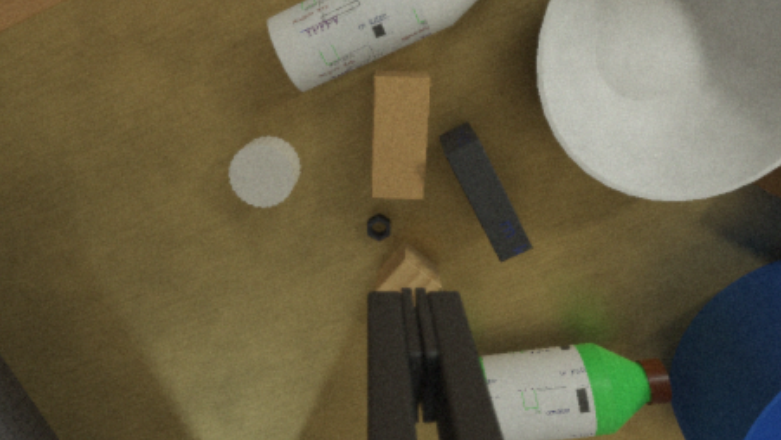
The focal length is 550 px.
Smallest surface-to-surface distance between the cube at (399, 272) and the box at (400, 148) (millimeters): 43
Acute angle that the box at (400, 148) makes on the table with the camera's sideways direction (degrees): 88
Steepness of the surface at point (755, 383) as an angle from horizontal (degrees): 84
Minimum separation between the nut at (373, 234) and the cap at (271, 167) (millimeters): 56
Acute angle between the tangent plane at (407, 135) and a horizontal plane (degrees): 0
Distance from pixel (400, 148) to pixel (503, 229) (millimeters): 79
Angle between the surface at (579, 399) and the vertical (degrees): 62
